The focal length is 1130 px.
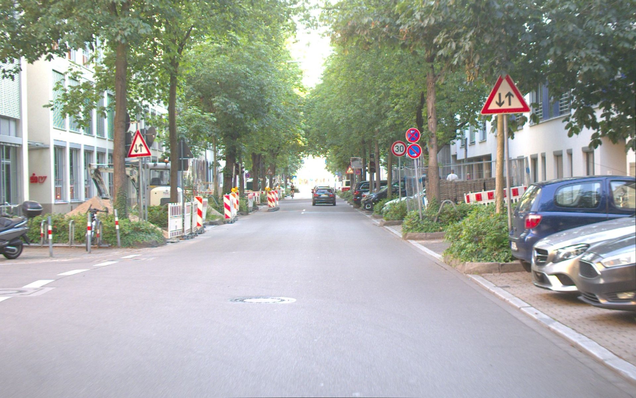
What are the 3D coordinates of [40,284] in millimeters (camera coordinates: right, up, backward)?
(-4090, -1322, -16871)

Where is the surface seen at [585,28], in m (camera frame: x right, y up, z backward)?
(4.21, 2.58, -17.69)

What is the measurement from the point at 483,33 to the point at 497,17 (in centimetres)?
34

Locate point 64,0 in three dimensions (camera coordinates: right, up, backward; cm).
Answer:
(-568, 436, -2568)

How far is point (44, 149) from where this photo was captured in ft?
156

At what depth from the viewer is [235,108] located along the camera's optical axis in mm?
53664

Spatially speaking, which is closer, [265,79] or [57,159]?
[57,159]

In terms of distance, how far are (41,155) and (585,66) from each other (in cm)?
3347

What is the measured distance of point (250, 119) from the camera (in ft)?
191

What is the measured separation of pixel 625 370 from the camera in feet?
30.4

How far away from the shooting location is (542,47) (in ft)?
67.8

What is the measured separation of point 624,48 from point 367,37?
4666 millimetres

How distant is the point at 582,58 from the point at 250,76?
4025cm

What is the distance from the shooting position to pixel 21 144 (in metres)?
41.6

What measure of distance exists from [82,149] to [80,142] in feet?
4.87

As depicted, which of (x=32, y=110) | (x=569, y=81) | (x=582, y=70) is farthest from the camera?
(x=32, y=110)

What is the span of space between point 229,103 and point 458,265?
34.2 m

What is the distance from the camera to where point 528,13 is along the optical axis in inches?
714

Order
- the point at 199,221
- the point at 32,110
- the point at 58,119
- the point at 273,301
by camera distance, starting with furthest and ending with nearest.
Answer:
1. the point at 58,119
2. the point at 32,110
3. the point at 199,221
4. the point at 273,301

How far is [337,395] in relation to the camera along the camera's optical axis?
26.5ft

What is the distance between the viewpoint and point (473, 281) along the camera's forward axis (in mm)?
17950

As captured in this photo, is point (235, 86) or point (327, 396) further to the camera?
point (235, 86)

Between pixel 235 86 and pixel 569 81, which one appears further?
pixel 235 86
